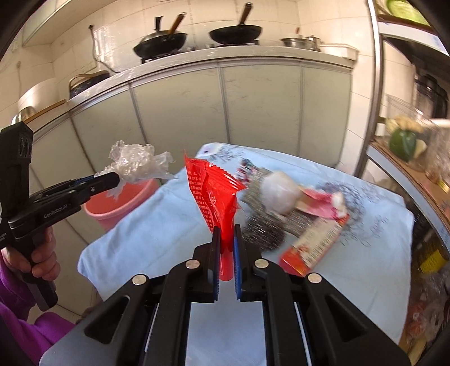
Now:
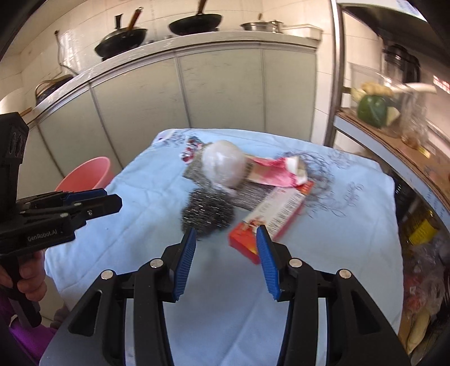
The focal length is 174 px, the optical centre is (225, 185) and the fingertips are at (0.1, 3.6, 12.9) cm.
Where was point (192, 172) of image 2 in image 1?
[249, 197]
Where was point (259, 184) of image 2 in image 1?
[304, 213]
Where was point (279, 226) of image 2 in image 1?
[321, 252]
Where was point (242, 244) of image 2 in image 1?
[291, 266]
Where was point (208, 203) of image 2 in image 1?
[265, 229]
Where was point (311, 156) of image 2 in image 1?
[348, 189]
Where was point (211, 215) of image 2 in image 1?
[266, 239]
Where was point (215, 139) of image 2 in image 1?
[263, 162]
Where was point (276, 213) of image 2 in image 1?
[319, 241]
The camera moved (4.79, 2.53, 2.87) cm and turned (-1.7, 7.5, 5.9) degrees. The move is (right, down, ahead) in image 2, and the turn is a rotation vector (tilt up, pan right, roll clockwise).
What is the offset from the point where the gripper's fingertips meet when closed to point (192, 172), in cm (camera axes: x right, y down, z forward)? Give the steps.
Match in image 1: (249, 197)
Lens distortion: small
With the camera's turn undone = (249, 197) rotated by (1.7, -7.5, -5.9) degrees = (227, 190)
Shift in x = 227 − 192 = 35 px
Pixels from centre = 227 − 225 = 2 px
Depth = (focal length × move right − pixels from centre × move ahead) ÷ shift = (174 × 4.79 − 2 × 2.87) ÷ 35 = (833.46 − 5.74) ÷ 35 = 827.72 ÷ 35 = 23.6 cm
Right of the camera ≈ -4.6 cm
Down from the camera ≈ -1.9 cm
From the fingertips = (right, down, depth) − fingertips = (-4.6, -1.9, 23.6) − (0.1, 3.6, 12.9) = (-4.7, -5.5, 10.7) cm
Between the fingers? no
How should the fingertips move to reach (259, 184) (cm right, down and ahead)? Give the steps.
Match in image 1: (304, 213)
Lens distortion: too large to triangulate
Depth ≈ 24.6 cm
Right of the camera = (x − centre x) × depth ÷ focal length = (259 − 225) × 24.6 ÷ 174 = 4.8 cm
Down from the camera = (y − centre y) × depth ÷ focal length = (184 − 185) × 24.6 ÷ 174 = -0.1 cm
From the fingertips = (right, down, depth) − fingertips = (4.8, -0.1, 24.6) − (0.1, 3.6, 12.9) = (4.7, -3.7, 11.7) cm
Between the fingers? no
